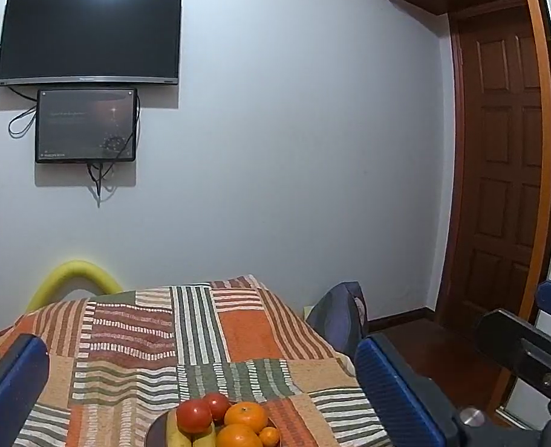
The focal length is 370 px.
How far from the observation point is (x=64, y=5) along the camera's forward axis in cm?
109.6

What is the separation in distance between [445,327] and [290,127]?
1.647 meters

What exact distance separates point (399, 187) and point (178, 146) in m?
1.293

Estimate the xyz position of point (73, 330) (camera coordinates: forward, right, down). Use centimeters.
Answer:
(63.6, -39.3, 21.4)

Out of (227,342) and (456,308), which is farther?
(456,308)

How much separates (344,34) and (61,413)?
1.988 metres

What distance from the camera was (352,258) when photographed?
79.18 inches

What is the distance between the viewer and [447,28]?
206.8 centimetres

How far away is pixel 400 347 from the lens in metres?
2.026

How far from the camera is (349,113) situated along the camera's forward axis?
1.856m

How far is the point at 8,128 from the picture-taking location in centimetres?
114.7

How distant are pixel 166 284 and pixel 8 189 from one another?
0.795m

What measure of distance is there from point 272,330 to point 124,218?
2.955ft

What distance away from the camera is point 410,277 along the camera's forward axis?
2.278 meters

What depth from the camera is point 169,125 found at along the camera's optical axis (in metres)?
1.453

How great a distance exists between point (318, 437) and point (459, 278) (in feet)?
6.579

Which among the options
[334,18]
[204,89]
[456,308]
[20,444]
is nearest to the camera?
[20,444]

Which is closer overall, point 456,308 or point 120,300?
point 120,300

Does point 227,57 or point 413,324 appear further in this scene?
point 413,324

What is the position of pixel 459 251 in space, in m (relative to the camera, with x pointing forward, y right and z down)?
(2.168, 1.190, 0.168)

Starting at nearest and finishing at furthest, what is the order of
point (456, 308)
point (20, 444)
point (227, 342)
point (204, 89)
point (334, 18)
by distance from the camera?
1. point (20, 444)
2. point (227, 342)
3. point (204, 89)
4. point (334, 18)
5. point (456, 308)

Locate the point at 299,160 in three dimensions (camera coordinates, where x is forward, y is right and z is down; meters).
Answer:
(1.760, 0.120, -0.297)

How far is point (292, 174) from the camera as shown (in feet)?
5.757
